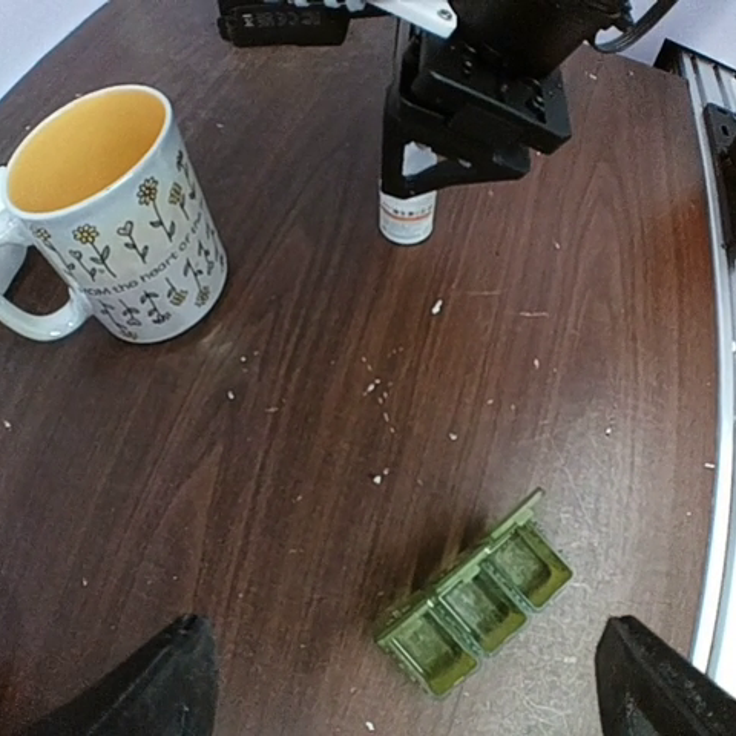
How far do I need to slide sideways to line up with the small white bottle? 0.1 in to the left to line up with the small white bottle.
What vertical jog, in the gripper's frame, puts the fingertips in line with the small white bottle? Approximately 2.2 in up.
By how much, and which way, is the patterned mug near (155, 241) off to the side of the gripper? Roughly 4.5 in to the left.
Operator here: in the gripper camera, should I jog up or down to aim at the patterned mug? That's a move up.
